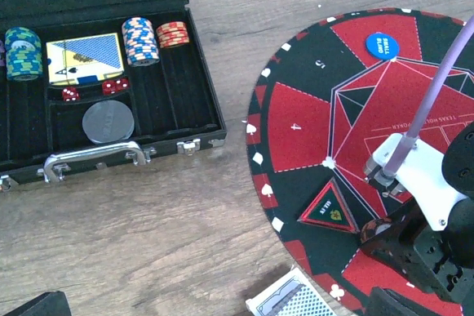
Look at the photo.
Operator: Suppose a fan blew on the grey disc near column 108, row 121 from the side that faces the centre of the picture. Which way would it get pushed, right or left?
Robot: left
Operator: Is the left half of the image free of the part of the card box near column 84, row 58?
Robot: no
